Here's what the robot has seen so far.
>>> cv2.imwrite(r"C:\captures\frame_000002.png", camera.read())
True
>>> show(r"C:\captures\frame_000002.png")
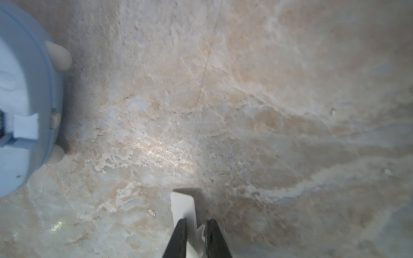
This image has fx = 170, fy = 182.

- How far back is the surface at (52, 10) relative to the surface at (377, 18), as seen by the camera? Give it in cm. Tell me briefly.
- Roughly 2.6 centimetres farther from the camera.
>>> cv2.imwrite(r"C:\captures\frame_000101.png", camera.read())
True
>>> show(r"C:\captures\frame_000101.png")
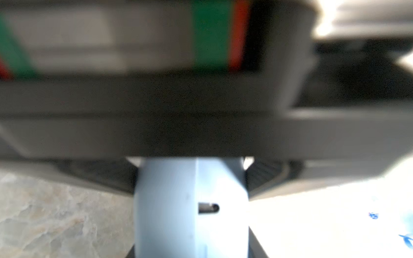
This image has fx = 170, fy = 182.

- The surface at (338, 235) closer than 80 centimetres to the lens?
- Yep
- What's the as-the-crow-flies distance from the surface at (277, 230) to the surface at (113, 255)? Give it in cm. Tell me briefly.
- Best guess: 24.5 centimetres.
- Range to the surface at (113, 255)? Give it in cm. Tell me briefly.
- 10.4 centimetres, roughly.
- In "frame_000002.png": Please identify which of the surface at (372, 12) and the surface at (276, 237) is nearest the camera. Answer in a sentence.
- The surface at (372, 12) is nearer.
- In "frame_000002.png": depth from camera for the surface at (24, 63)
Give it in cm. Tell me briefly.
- Maybe 6.4 centimetres.
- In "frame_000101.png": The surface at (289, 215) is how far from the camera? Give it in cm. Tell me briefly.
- Looks like 30.6 centimetres.
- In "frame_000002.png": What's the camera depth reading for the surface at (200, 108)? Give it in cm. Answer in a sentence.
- That's 8.6 centimetres.
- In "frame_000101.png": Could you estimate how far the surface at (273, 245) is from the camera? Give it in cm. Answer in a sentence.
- It's about 24.3 centimetres away.
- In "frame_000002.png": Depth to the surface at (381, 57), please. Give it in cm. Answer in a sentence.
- The camera is 6.9 centimetres from the surface at (381, 57).
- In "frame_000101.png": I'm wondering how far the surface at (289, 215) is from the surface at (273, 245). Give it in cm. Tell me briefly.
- 8.4 centimetres or so.
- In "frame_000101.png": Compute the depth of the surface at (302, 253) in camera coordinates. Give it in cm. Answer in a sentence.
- The surface at (302, 253) sits about 30.3 centimetres away.
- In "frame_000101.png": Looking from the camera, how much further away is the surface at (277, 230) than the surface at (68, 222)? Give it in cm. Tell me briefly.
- 16.8 centimetres farther.
